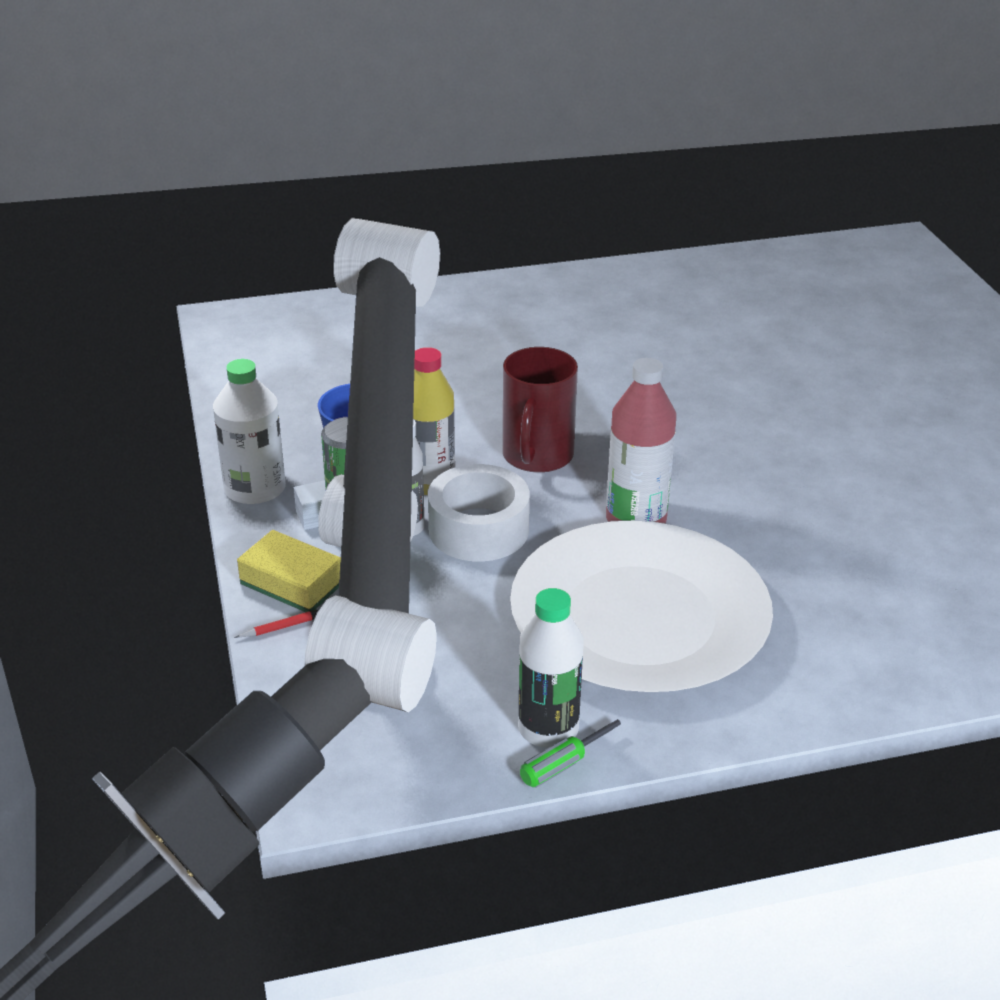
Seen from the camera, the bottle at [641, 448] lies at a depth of 4.8 ft.
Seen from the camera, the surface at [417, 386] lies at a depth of 5.0 ft.
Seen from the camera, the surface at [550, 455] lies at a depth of 5.3 ft.
